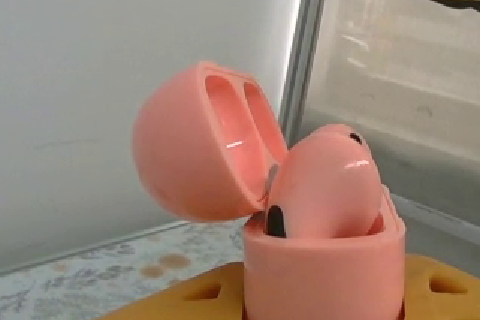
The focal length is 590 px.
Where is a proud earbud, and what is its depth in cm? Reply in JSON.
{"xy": [326, 184], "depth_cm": 7.5}
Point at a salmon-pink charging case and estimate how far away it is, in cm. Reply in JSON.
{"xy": [323, 296], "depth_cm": 6.8}
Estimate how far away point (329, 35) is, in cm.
104.7
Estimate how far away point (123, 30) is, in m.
0.77
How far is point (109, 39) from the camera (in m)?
0.76
